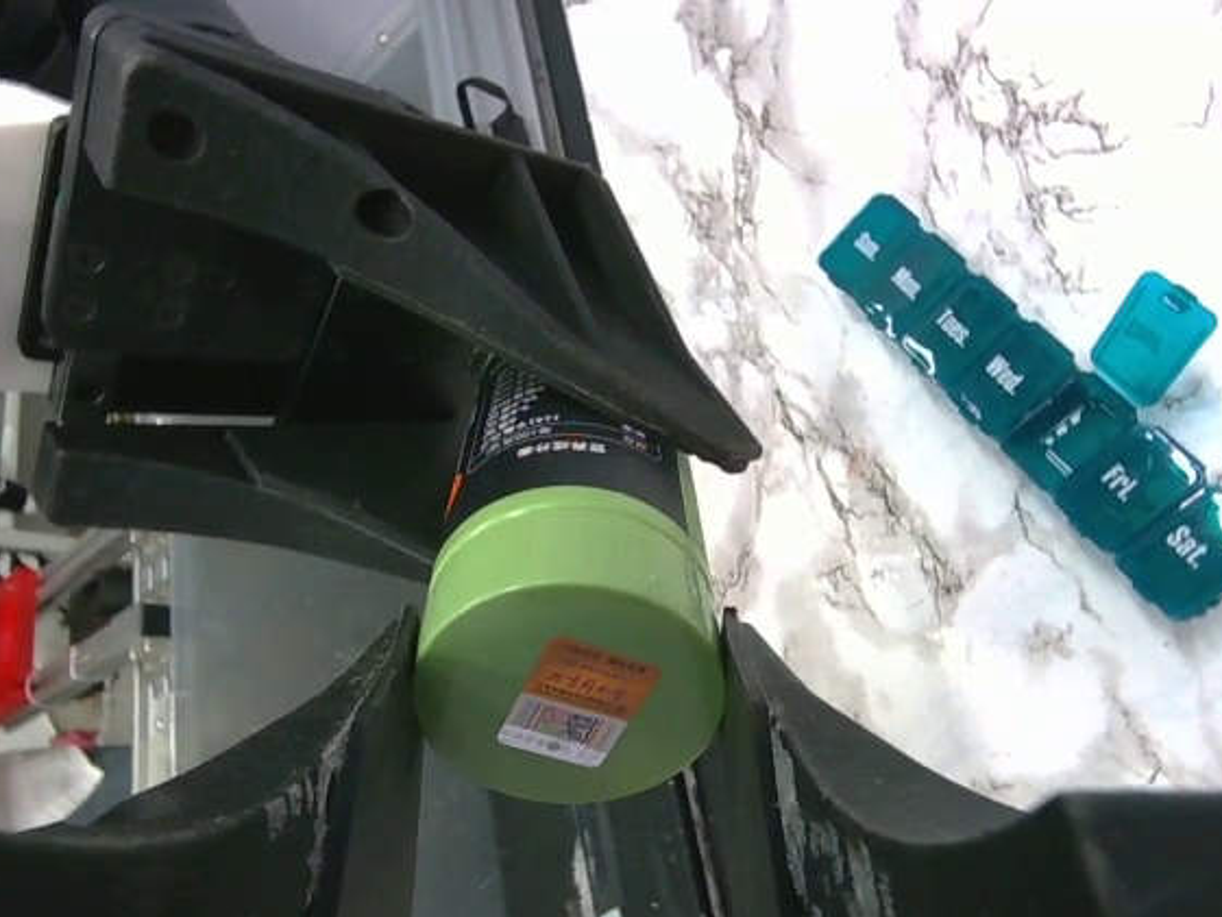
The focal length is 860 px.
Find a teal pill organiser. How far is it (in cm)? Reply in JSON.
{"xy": [1159, 327], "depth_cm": 26.6}
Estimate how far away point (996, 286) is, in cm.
31.8
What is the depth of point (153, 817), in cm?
6.9
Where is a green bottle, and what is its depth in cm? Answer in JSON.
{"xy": [569, 652], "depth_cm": 12.5}
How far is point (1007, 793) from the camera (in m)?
0.31
